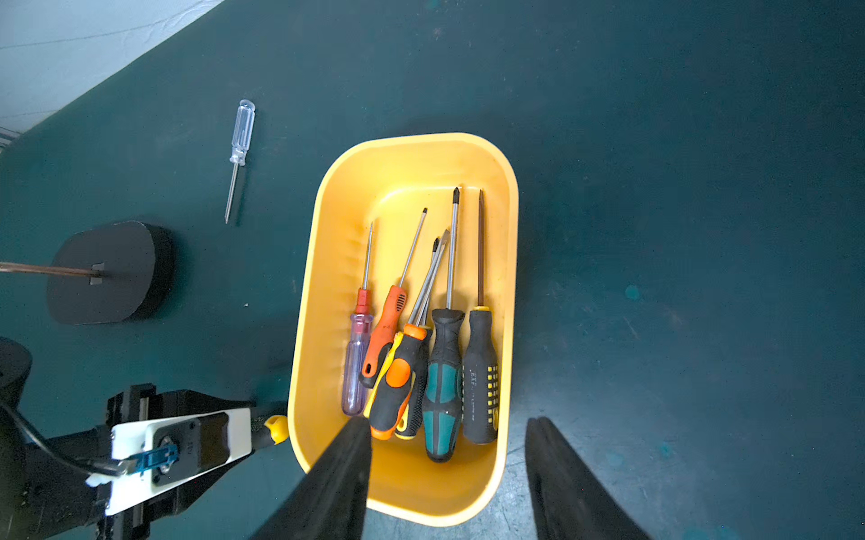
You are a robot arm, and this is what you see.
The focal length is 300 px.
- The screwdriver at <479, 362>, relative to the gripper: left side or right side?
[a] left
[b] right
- b
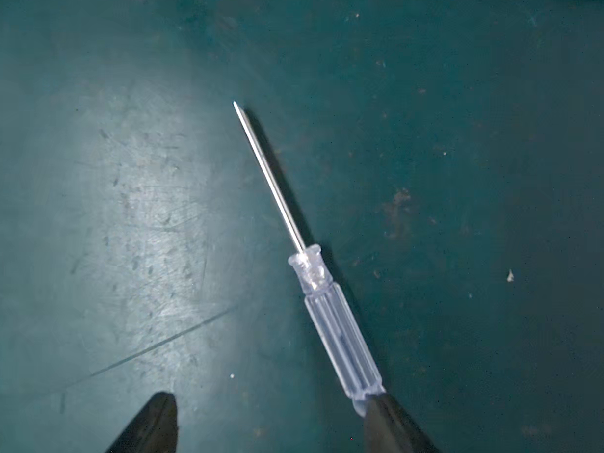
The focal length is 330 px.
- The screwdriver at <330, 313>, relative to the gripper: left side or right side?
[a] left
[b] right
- b
